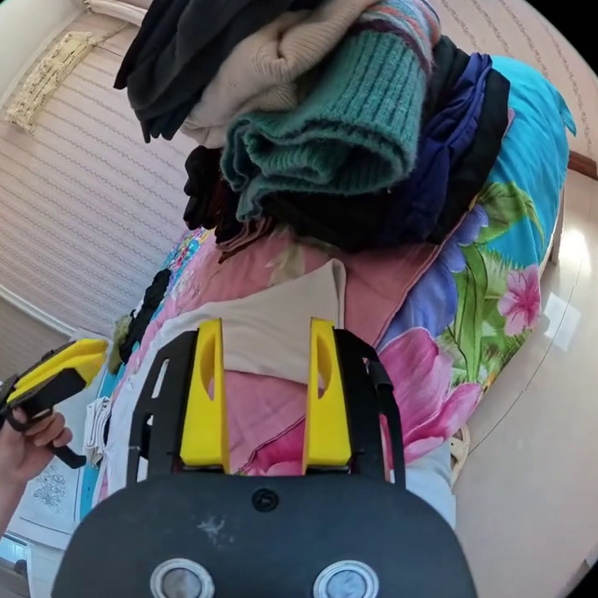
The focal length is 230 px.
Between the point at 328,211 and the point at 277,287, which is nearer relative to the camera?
the point at 328,211

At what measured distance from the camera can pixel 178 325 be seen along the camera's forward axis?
1.837 feet

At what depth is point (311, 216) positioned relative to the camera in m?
0.204

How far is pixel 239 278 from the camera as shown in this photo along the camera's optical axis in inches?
17.10

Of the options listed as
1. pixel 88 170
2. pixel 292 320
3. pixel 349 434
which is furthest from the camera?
pixel 88 170

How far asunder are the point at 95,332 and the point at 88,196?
134.9 centimetres

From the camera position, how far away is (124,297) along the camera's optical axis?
1.797m

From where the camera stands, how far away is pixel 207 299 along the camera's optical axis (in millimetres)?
510

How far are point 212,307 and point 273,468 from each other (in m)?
0.332

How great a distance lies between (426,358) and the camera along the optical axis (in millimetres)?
175

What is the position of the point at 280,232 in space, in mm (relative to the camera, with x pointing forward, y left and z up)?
(407, 32, 121)

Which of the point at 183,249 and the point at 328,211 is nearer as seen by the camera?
the point at 328,211

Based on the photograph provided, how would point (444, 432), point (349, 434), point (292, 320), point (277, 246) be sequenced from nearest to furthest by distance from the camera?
point (349, 434), point (444, 432), point (292, 320), point (277, 246)

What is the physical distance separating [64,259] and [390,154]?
2.534 m

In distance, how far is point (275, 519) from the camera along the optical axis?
35 mm

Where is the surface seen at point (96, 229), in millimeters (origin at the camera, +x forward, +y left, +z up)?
(1453, 1730, 655)

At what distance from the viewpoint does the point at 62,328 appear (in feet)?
4.755

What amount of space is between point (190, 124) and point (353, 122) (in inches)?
9.43

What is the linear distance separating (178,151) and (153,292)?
49.05 inches

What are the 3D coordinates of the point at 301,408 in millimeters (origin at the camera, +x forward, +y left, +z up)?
(210, -5, -108)

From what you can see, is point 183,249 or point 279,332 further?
point 183,249

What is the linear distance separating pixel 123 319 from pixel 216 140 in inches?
65.42

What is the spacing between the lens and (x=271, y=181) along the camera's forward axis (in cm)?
21.1
